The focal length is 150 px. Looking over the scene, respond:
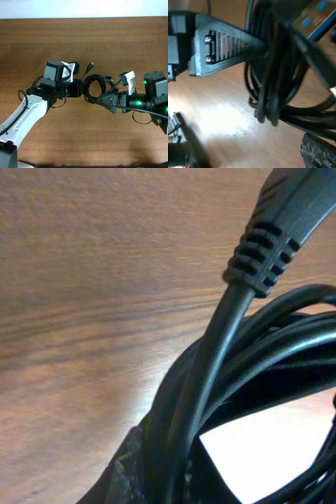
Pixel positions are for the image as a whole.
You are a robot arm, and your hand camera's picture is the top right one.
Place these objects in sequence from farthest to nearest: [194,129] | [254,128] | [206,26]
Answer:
[194,129], [254,128], [206,26]

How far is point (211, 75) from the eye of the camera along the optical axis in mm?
462

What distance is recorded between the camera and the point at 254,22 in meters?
0.16

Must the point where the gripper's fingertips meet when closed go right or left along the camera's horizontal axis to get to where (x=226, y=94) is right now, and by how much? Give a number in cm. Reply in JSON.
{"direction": "left", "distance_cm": 5.2}

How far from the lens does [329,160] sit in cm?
7.7

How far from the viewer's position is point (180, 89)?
1.987ft

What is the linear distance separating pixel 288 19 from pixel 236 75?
0.945ft

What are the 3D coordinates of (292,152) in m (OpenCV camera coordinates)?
(0.062, 0.108, 0.250)

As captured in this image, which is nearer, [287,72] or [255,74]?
[287,72]

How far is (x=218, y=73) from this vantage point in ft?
1.43

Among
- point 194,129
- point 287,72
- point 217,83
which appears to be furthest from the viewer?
point 194,129

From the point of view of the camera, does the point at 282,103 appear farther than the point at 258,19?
No

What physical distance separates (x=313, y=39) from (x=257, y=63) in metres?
0.09

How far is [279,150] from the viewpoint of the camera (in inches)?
10.42

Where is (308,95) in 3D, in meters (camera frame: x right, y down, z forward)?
(0.087, 0.019, 0.254)

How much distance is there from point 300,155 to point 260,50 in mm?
173

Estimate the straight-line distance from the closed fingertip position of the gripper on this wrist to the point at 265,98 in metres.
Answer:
0.04

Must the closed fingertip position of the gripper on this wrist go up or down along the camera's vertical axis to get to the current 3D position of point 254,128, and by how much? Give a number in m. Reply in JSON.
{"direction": "down", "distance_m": 0.054}

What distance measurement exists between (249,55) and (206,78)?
0.34 m

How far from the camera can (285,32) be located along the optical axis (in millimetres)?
101

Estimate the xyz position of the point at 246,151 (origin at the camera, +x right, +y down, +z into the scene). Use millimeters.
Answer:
(-12, 137, 308)

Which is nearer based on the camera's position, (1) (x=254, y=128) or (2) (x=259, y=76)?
(2) (x=259, y=76)

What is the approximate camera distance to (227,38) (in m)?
0.16

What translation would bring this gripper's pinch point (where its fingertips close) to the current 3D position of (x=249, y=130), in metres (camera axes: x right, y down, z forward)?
(0.009, 0.062, 0.222)

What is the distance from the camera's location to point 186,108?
0.53m

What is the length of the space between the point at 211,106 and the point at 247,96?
143 millimetres

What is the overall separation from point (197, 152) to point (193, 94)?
0.628ft
